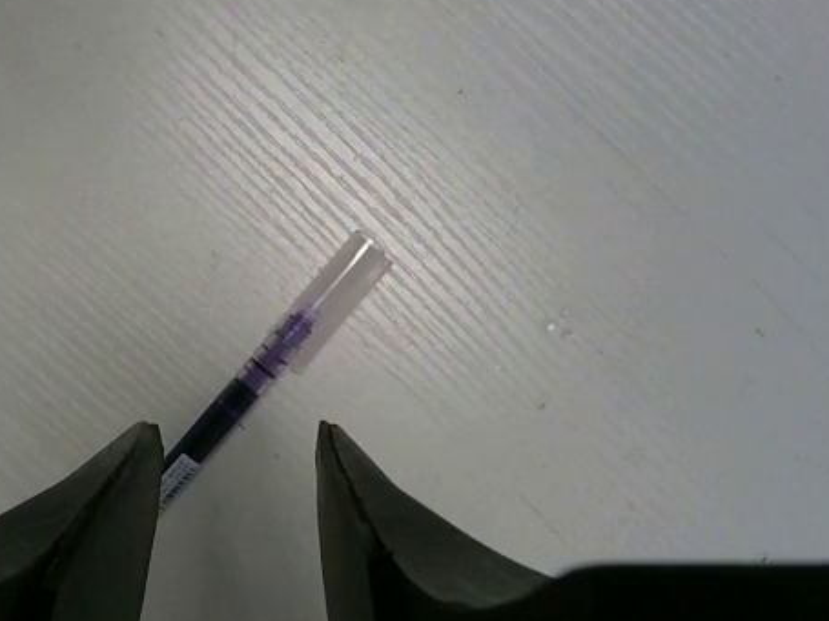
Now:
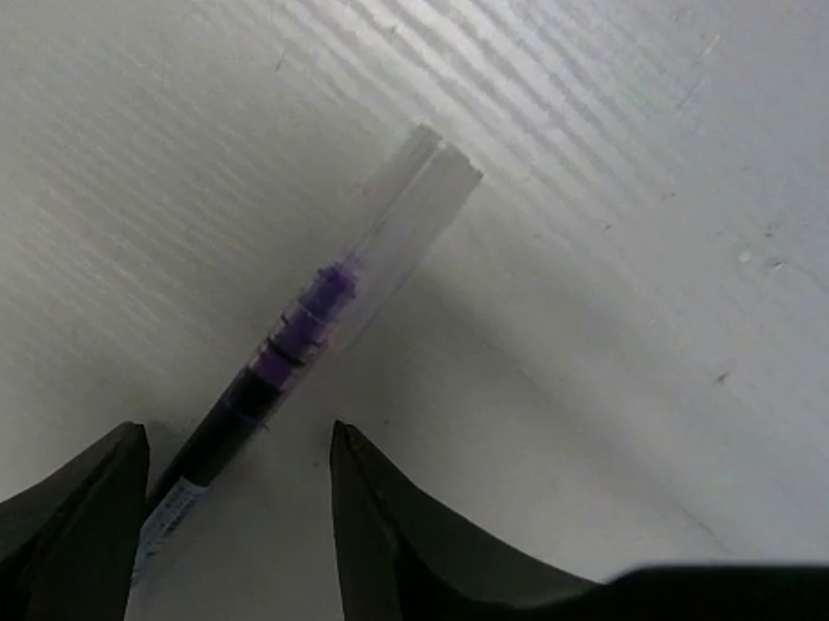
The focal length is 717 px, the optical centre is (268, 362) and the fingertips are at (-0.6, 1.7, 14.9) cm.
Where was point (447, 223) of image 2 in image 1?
[370, 292]
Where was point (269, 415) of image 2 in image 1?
[247, 414]
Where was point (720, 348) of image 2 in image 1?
[540, 386]
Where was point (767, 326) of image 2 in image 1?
[567, 373]
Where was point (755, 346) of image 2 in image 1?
[561, 386]
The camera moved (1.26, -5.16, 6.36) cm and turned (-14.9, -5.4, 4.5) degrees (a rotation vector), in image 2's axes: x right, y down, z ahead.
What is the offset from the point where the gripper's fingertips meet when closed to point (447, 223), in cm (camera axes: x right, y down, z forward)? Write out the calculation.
Same point in image 1: (370, 292)
Lens distortion: small
Corrected for the turn = (370, 292) rotated by (14.9, 5.4, -4.5) degrees = (435, 80)
Shift in y = 80 - 223 = -143 px
Pixels from centre = 80 - 362 = -282 px
Depth = (focal length × move down - pixels from centre × move ahead) / shift = (717 × (-5.16) - (-282) × 6.36) / (-143) = (-3699.72 - (-1793.52)) / (-143) = -1906.2 / (-143) = 13.3 cm
Right of the camera = (x - centre x) × depth / focal length = (447 - 268) × 13.3 / 717 = 3.3 cm
Down from the camera = (y - centre y) × depth / focal length = (223 - 362) × 13.3 / 717 = -2.6 cm
Offset = (right, down, depth) - fingertips = (3.3, -2.6, 13.3) - (-0.6, 1.7, 14.9) = (3.9, -4.3, -1.6) cm
If I closed now, would that point be between the fingertips? no
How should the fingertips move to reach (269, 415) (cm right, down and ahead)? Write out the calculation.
Same point in image 1: (247, 414)
Lens distortion: small
Corrected for the turn = (247, 414) rotated by (14.9, 5.4, -4.5) degrees = (312, 225)
Shift in y = 225 - 415 = -190 px
Pixels from centre = 225 - 362 = -137 px
Depth = (focal length × move down - pixels from centre × move ahead) / shift = (717 × (-5.16) - (-137) × 6.36) / (-190) = (-3699.72 - (-871.32)) / (-190) = -2828.4 / (-190) = 14.9 cm
Right of the camera = (x - centre x) × depth / focal length = (269 - 268) × 14.9 / 717 = 0.0 cm
Down from the camera = (y - centre y) × depth / focal length = (415 - 362) × 14.9 / 717 = 1.1 cm
Offset = (right, down, depth) - fingertips = (0.0, 1.1, 14.9) - (-0.6, 1.7, 14.9) = (0.6, -0.6, 0.0) cm
If I closed now, would that point be between the fingertips? yes
